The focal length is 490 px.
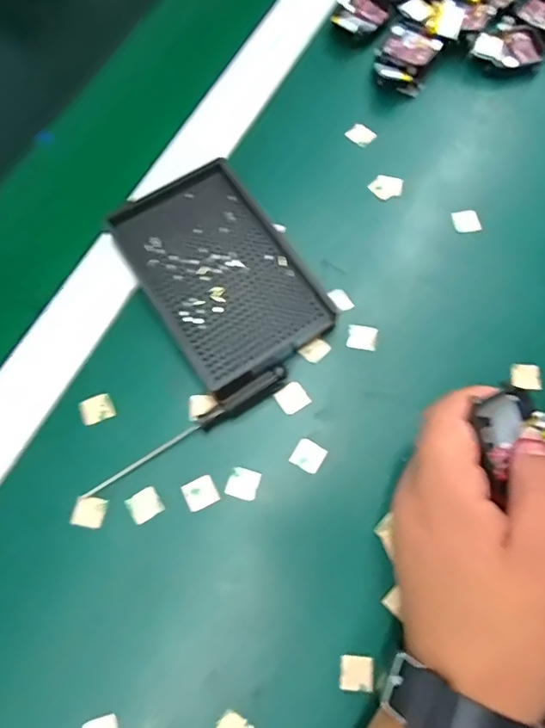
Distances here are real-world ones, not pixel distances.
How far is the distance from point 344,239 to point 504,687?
0.831 ft

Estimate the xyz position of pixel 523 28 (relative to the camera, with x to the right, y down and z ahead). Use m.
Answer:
(0.195, -0.259, 0.378)

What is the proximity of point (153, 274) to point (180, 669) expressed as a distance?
0.283 m

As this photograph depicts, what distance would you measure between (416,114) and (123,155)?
0.643m

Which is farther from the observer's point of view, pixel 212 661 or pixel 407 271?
pixel 212 661

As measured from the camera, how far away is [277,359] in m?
0.287

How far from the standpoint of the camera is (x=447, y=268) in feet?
1.038

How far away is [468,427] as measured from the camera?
21.9cm

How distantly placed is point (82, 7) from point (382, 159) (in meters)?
0.840

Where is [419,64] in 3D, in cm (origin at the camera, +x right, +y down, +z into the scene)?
(10.7, -21.7, 35.4)

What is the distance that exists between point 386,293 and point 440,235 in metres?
0.058

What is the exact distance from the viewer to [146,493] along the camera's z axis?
27.4cm

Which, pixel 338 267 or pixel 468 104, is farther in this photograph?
pixel 468 104

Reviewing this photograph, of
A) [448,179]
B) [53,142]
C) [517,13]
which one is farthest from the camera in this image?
[53,142]

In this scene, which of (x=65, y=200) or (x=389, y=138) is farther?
(x=65, y=200)

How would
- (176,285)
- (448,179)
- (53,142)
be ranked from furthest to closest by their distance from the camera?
(53,142)
(448,179)
(176,285)

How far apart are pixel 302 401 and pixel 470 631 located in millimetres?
144

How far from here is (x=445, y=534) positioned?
0.659ft

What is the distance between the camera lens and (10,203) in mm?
778

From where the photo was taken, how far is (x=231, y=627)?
0.381 m

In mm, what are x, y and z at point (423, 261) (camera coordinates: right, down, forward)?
(98, -67, 319)

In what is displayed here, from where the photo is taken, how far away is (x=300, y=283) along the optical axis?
0.303 m

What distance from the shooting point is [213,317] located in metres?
0.295
